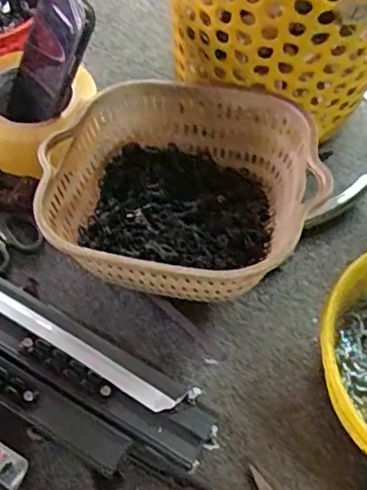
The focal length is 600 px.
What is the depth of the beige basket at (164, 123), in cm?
48.3
